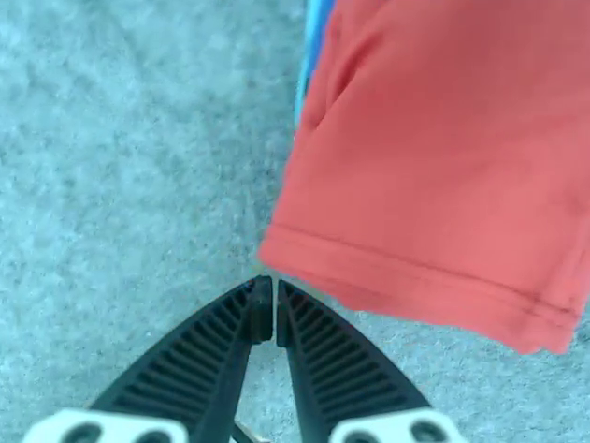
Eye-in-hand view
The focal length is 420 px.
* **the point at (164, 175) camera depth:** 9.3 inches
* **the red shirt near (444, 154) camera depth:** 6.9 inches
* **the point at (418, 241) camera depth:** 7.4 inches
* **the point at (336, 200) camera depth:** 7.4 inches
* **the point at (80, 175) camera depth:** 9.2 inches
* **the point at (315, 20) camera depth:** 8.0 inches
